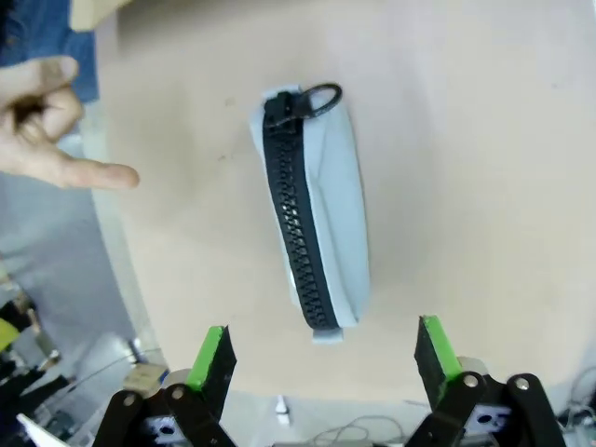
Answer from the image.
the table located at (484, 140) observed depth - 27.6 cm.
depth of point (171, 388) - 9.4 cm.
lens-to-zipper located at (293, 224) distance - 25.0 cm.
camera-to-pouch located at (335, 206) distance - 26.4 cm.
